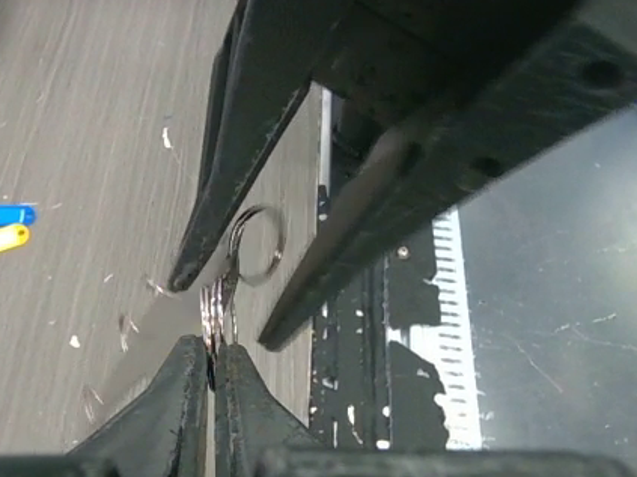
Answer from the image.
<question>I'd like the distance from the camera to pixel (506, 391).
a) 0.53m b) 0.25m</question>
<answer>a) 0.53m</answer>
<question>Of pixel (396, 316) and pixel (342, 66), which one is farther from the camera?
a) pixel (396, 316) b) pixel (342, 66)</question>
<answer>a) pixel (396, 316)</answer>
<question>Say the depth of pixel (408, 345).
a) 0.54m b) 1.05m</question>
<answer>a) 0.54m</answer>
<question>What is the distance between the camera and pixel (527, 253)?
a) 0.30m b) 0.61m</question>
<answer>b) 0.61m</answer>
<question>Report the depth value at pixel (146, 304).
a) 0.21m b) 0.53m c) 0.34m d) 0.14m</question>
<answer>b) 0.53m</answer>
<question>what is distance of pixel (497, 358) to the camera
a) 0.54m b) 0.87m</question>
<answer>a) 0.54m</answer>
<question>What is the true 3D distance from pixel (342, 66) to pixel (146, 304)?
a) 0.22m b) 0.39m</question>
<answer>b) 0.39m</answer>
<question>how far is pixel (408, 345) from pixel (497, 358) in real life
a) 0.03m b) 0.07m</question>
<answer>b) 0.07m</answer>
